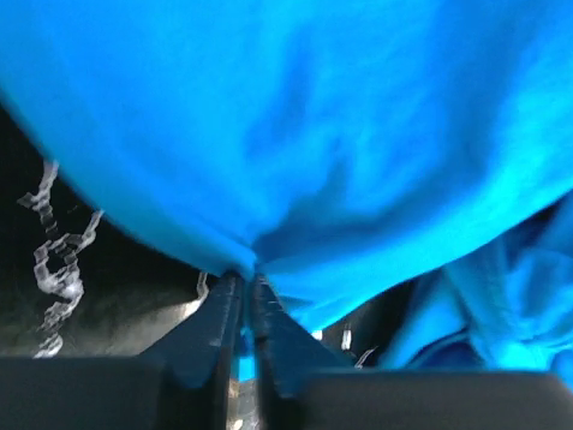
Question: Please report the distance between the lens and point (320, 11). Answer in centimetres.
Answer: About 13.5 centimetres

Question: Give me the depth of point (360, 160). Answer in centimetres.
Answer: About 15.5 centimetres

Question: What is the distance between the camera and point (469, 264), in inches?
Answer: About 7.7 inches

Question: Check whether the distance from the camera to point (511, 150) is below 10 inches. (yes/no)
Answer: Yes

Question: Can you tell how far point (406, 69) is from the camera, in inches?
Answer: About 6.0 inches

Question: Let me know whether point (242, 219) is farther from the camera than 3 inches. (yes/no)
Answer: Yes

